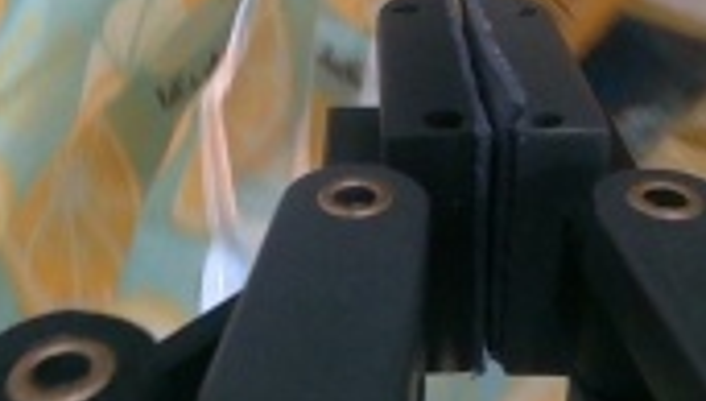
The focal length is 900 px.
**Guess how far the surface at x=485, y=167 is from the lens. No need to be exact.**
The depth is 9 cm.

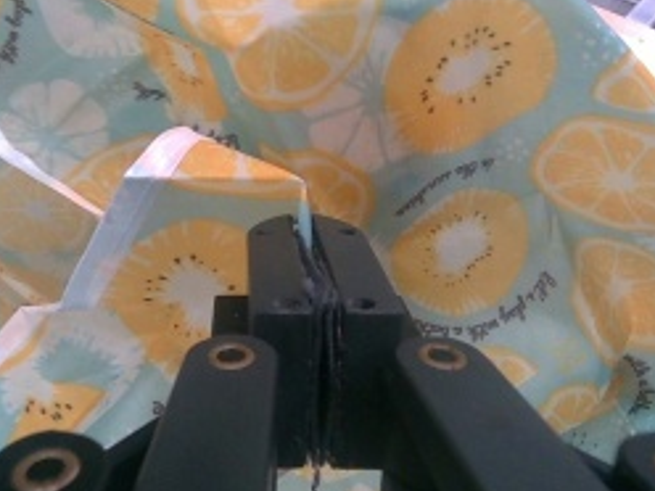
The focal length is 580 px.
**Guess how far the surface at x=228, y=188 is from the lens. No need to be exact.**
The depth is 13 cm.

